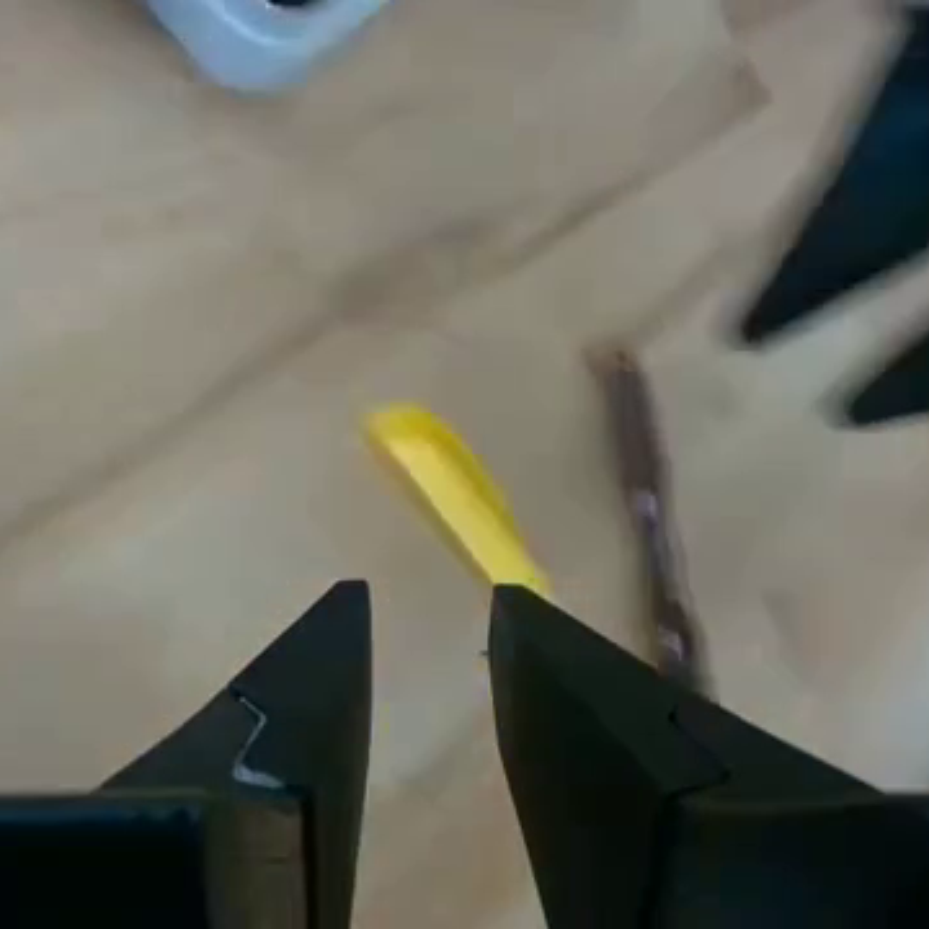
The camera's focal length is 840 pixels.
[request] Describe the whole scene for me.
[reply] A light wood-patterned surface holds a yellow curved object and a slim brownish-purple, pen-like object. The two dark jaws of a gripper reach in from the bottom, and more dark pointed shapes come in from the right. Part of a pale blue object shows at the top left, and the picture is rather blurry.
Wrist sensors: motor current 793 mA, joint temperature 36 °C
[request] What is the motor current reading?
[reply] 793 mA
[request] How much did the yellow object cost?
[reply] I can't tell its price from the photo.
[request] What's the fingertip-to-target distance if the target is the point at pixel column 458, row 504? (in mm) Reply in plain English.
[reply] Distance from the fingertips to the point at pixel column 458, row 504: 114 mm.
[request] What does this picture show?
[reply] It shows a gripper's dark jaws over a wood-patterned surface with a yellow object and a slim dark object lying on it.
